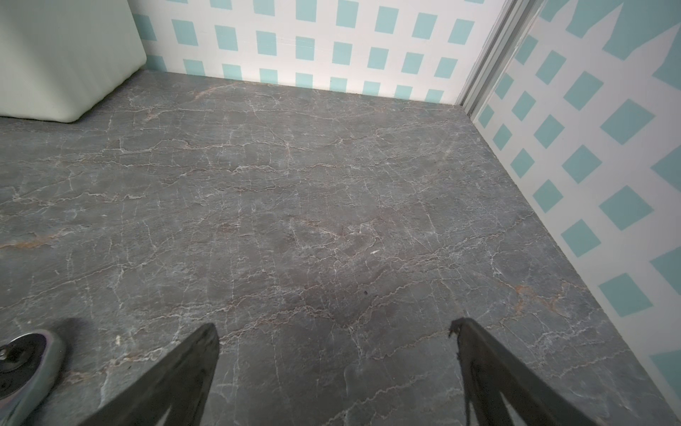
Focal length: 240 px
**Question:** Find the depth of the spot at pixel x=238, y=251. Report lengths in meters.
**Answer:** 0.197 meters

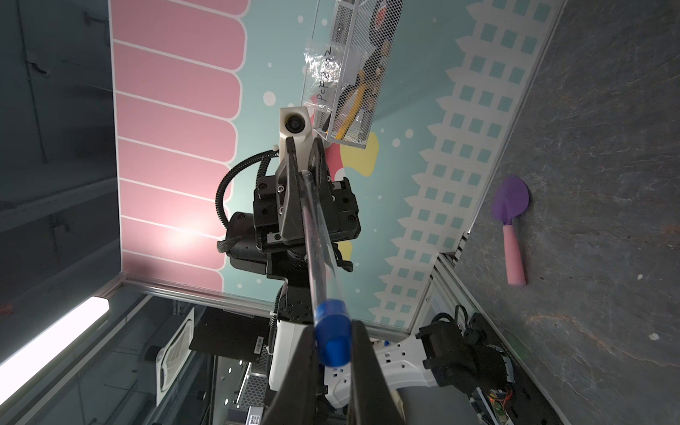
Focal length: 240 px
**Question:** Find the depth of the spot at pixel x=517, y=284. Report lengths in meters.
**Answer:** 0.440 meters

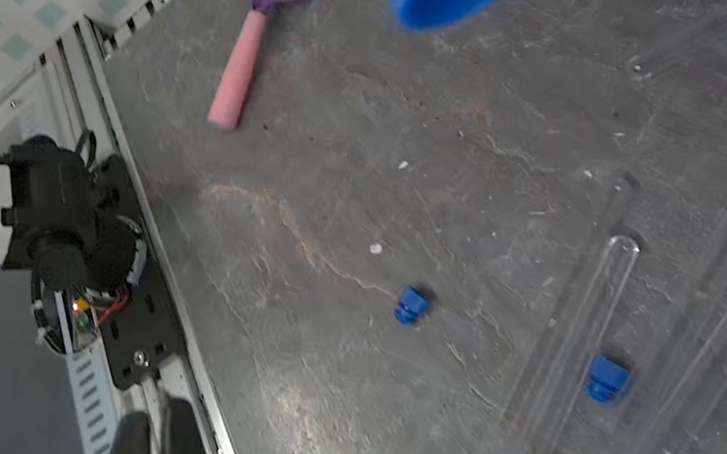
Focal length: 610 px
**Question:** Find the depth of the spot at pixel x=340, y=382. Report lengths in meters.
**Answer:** 0.442 meters

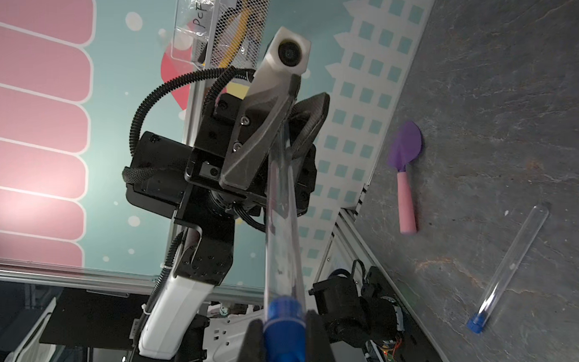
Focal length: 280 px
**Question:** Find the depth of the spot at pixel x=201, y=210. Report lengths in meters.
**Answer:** 0.300 meters

